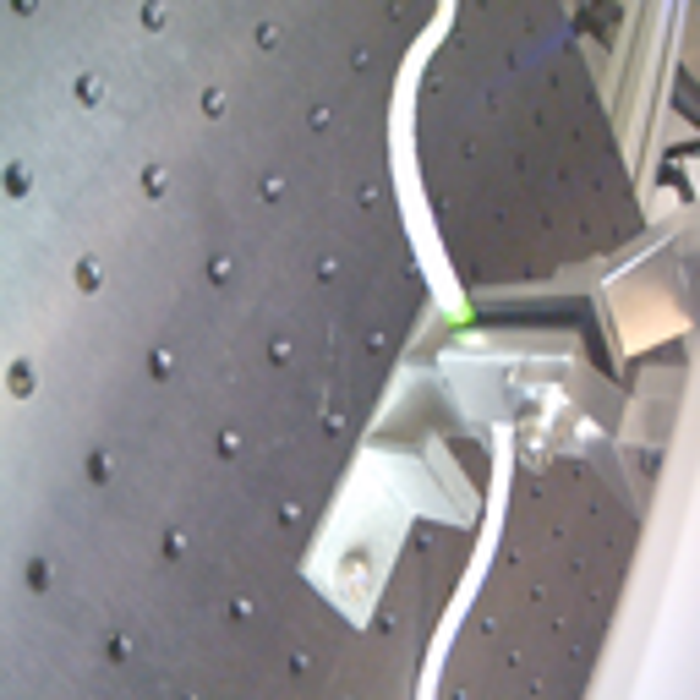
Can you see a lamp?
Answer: No.
Point to a grey bracket.
Answer: (407, 473)
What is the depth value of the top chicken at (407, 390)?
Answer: I don't see any top chicken in this image.
